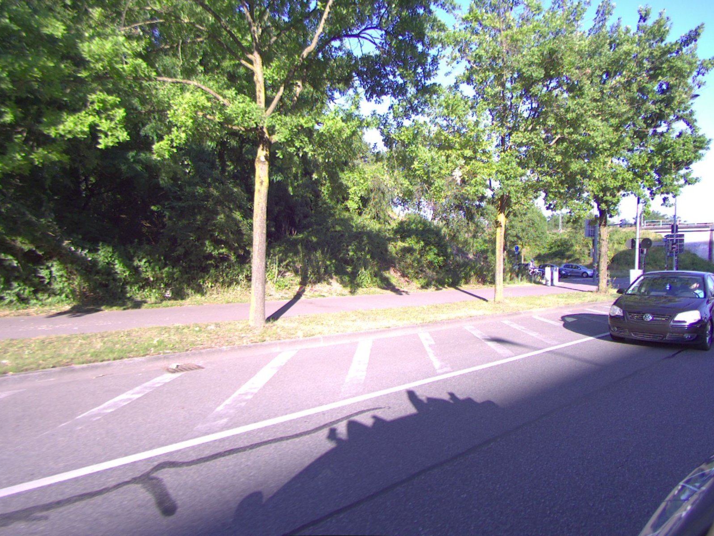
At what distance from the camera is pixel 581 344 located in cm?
871

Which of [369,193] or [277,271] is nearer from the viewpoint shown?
[277,271]

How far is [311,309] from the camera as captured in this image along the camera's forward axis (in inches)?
492

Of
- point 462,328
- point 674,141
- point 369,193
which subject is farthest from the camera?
point 369,193

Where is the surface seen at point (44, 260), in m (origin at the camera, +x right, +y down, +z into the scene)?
(-8.40, -0.20, 11.56)

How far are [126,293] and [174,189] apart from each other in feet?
12.6

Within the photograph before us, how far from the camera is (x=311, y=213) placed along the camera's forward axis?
25.6 metres

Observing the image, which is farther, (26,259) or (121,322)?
(26,259)

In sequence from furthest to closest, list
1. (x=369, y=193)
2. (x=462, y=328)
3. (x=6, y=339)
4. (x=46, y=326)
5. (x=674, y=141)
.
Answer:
(x=369, y=193)
(x=674, y=141)
(x=462, y=328)
(x=46, y=326)
(x=6, y=339)

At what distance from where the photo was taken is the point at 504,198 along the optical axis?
1567 cm

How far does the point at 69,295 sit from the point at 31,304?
0.87 m

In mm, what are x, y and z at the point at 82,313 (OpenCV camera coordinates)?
(-6526, 1052, 10274)

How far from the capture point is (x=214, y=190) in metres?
14.4

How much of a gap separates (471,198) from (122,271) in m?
24.2

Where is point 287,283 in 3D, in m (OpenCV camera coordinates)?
(-2.64, 0.56, 16.63)

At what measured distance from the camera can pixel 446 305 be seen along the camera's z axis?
14846 mm

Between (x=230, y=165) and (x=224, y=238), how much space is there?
361 centimetres

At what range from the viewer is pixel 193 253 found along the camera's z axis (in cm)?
1404

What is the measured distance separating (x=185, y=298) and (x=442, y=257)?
1517 cm

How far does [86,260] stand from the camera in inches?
474

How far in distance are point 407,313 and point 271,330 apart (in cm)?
500

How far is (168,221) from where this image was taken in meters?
14.1

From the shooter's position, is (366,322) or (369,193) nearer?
(366,322)
